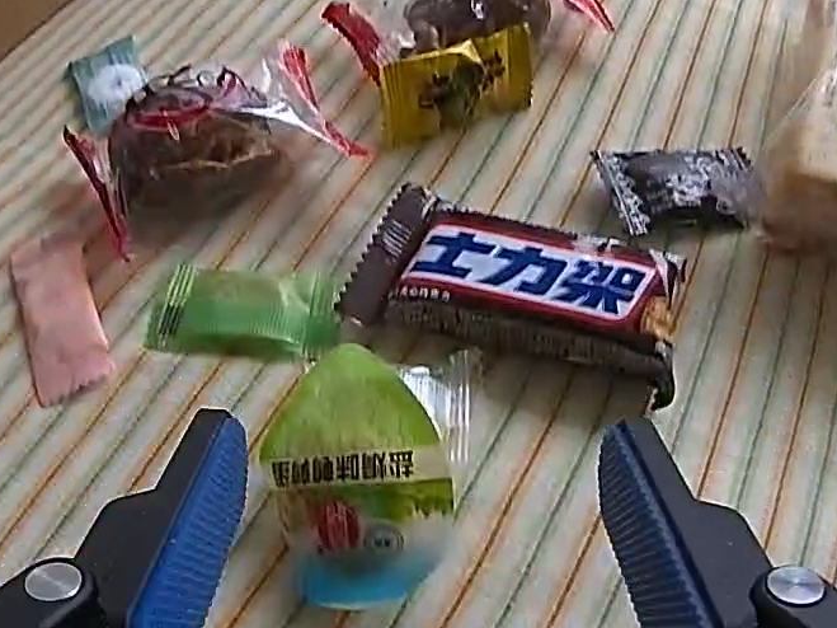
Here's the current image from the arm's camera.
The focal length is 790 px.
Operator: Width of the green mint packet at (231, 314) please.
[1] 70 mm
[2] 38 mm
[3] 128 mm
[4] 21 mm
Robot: [4]
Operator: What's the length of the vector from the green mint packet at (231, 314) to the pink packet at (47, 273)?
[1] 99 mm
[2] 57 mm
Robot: [2]
